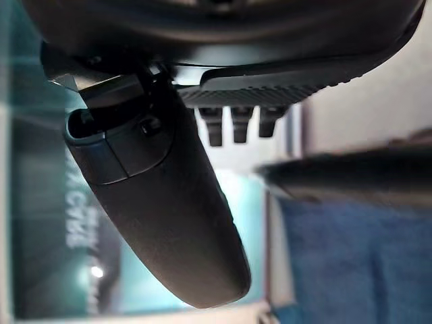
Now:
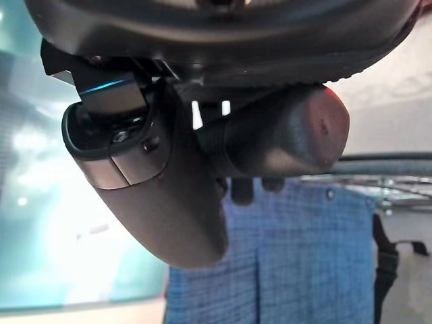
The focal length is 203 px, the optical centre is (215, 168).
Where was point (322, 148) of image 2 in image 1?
moved
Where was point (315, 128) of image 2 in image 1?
moved
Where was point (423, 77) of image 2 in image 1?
out of view
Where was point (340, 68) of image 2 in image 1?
on the gripper
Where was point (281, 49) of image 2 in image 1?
on the gripper
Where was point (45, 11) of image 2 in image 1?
on the gripper
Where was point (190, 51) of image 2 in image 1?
on the gripper
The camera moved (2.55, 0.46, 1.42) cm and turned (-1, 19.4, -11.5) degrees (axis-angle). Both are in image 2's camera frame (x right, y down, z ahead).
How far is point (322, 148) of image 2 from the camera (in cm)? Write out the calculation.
Match in image 1: it moved, so can't triangulate
Estimated depth ~ 6.9 cm
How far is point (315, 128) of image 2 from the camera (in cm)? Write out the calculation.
Match in image 1: it moved, so can't triangulate
Estimated depth ~ 6.9 cm
